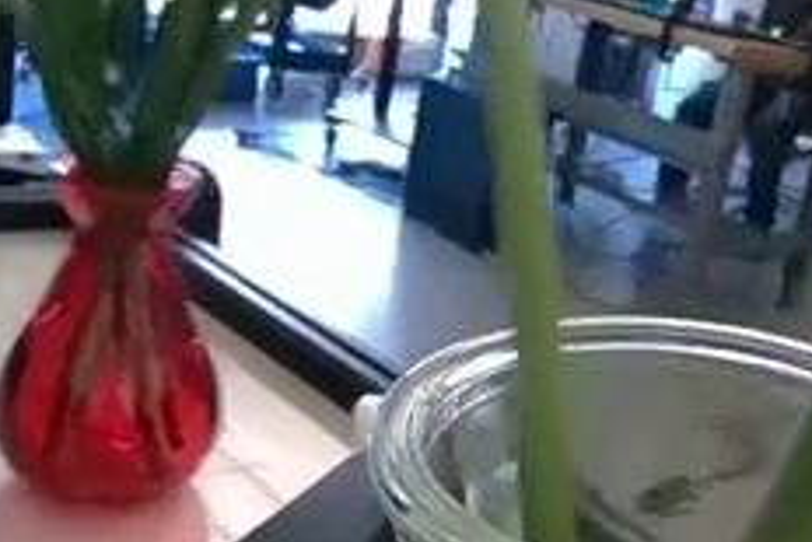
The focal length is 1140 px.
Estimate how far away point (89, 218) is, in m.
0.31
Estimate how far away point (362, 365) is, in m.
0.45
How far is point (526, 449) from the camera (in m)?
0.10
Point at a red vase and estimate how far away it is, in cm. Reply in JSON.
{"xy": [103, 400], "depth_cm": 33.0}
